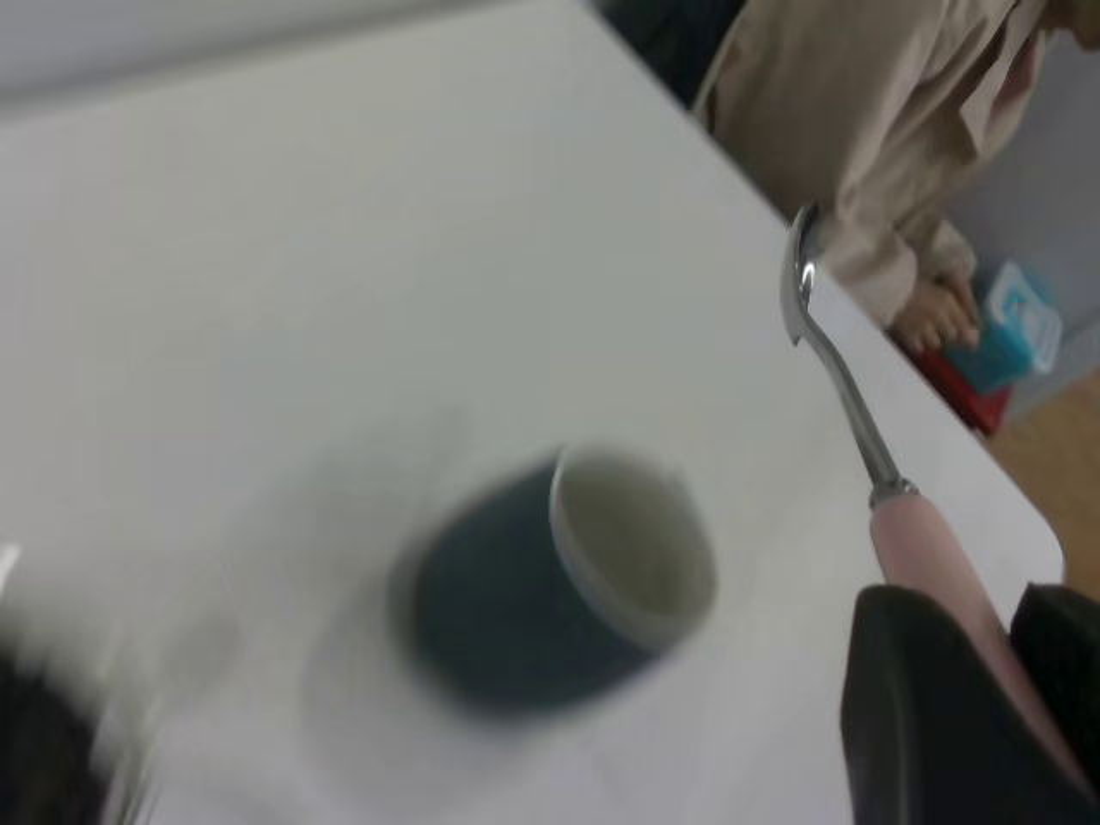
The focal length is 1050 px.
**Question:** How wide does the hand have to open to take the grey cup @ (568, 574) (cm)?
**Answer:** approx. 7.7 cm

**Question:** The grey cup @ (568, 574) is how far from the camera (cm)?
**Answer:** approx. 33.4 cm

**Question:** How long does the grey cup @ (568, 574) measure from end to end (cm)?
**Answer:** approx. 11.3 cm

